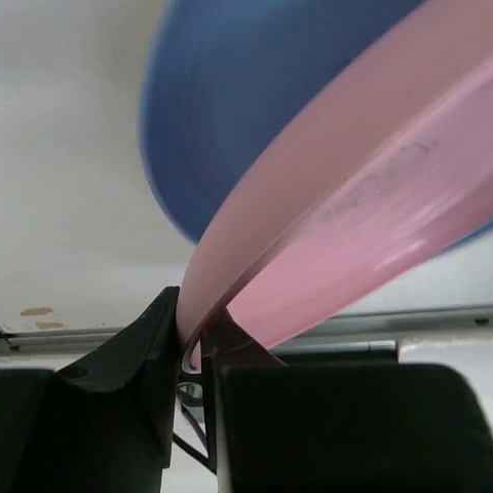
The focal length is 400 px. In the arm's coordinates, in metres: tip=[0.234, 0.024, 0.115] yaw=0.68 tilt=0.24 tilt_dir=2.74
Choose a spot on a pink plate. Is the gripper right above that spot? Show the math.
Pink plate: at (389, 172)
Spot straight below the gripper: (210, 185)
Error right in the picture ~ 0.071 m
Error up in the picture ~ 0.037 m
Picture right, in the arm's axes = (cos(yaw), sin(yaw)) = (cos(0.68), sin(0.68)) = (0.778, 0.629)
Picture up, in the arm's axes = (-sin(yaw), cos(yaw)) = (-0.629, 0.778)
Move = error right * picture right + error up * picture up = 0.071 * (0.778, 0.629) + 0.037 * (-0.629, 0.778) = (0.032, 0.073) m
New position = tip + move = (0.234, 0.024) + (0.032, 0.073) = (0.266, 0.097) m
Length of the move = sqrt(0.032**2 + 0.073**2) = 0.080 m
Lined up (within 0.02 m)? 0.080 >= 0.02, so no
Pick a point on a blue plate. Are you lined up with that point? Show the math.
Blue plate: at (236, 66)
Spot straight below the gripper: (210, 185)
Error right in the picture ~ 0.012 m
Error up in the picture ~ 0.059 m
Picture right, in the arm's axes = (cos(yaw), sin(yaw)) = (cos(0.68), sin(0.68)) = (0.778, 0.629)
Picture up, in the arm's axes = (-sin(yaw), cos(yaw)) = (-0.629, 0.778)
Move = error right * picture right + error up * picture up = 0.012 * (0.778, 0.629) + 0.059 * (-0.629, 0.778) = (-0.028, 0.053) m
New position = tip + move = (0.234, 0.024) + (-0.028, 0.053) = (0.206, 0.077) m
Length of the move = sqrt((-0.028)**2 + 0.053**2) = 0.060 m
Lined up (within 0.02 m)? 0.060 >= 0.02, so no
